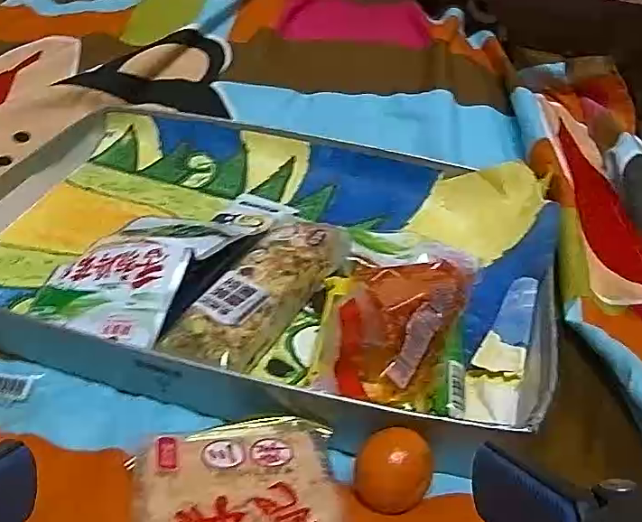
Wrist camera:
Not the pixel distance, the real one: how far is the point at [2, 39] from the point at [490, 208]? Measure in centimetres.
49.0

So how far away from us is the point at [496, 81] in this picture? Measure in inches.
23.5

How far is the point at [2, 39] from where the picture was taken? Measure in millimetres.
596

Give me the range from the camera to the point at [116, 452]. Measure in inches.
10.8

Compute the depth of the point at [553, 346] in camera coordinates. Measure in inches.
12.2

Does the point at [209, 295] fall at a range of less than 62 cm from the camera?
yes

